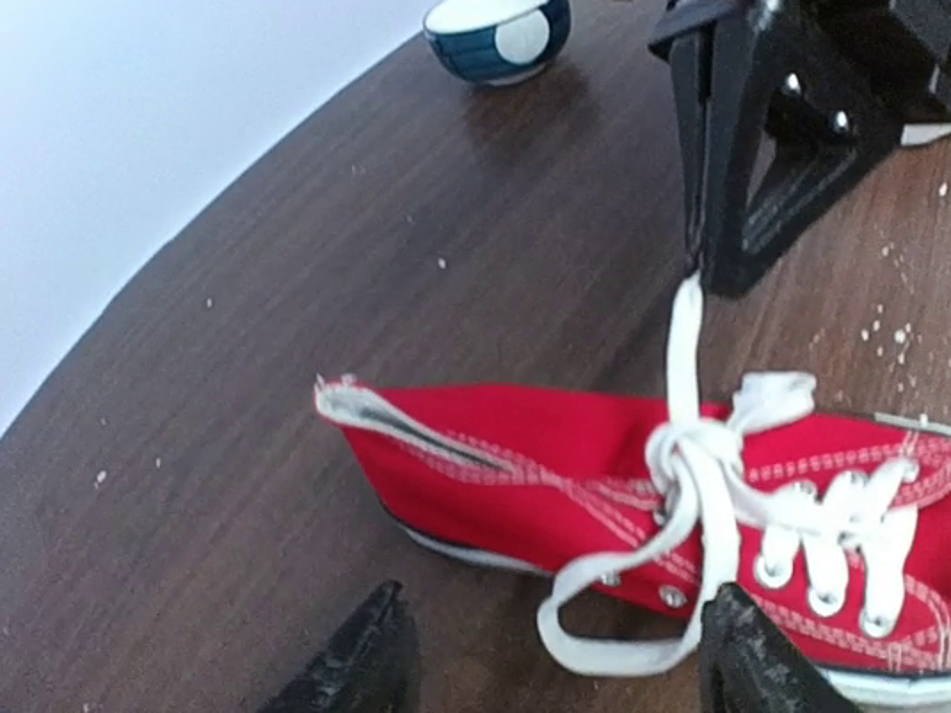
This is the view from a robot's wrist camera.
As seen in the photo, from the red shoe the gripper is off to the left.
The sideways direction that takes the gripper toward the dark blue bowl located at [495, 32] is left.
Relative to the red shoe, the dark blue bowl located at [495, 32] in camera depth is farther.
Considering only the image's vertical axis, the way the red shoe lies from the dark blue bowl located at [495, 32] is down.
